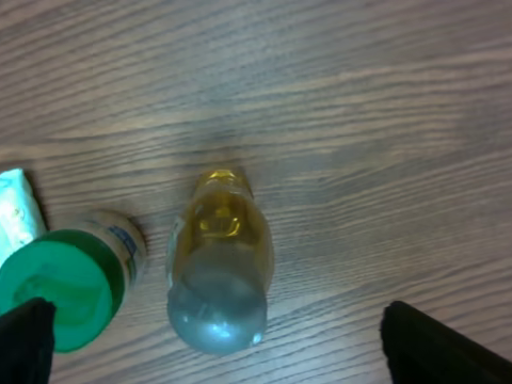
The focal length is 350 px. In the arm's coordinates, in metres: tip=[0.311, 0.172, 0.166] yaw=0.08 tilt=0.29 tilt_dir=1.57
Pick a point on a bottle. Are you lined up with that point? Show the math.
Bottle: pixel (221, 257)
Going straight down, the gripper lands at: (225, 306)
Offset right in the picture ≈ -0.001 m
Offset up in the picture ≈ 0.011 m
Picture right, in the arm's axes = (cos(yaw), sin(yaw)) = (cos(0.08), sin(0.08)) = (0.997, 0.080)
Picture up, in the arm's axes = (-sin(yaw), cos(yaw)) = (-0.080, 0.997)
Move = offset right × picture right + offset up × picture up = -0.001 × (0.997, 0.080) + 0.011 × (-0.080, 0.997) = (-0.002, 0.011) m
New position = tip + move = (0.311, 0.172) + (-0.002, 0.011) = (0.309, 0.183) m
Length of the move = √((-0.002)² + 0.011²) = 0.011 m
Lined up (within 0.02 m)? 0.011 < 0.02, so yes
